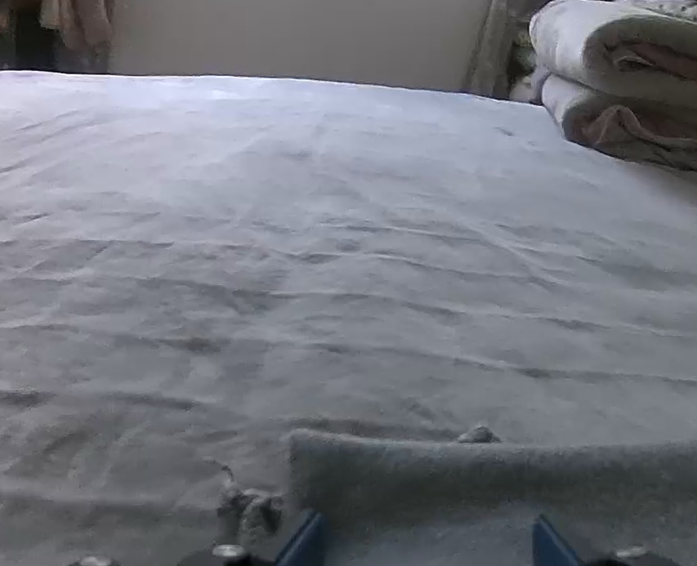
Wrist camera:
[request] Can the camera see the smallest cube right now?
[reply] No.
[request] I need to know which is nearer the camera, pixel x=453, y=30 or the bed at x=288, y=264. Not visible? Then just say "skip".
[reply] bed at x=288, y=264
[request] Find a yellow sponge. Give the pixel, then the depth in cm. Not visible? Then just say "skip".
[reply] skip
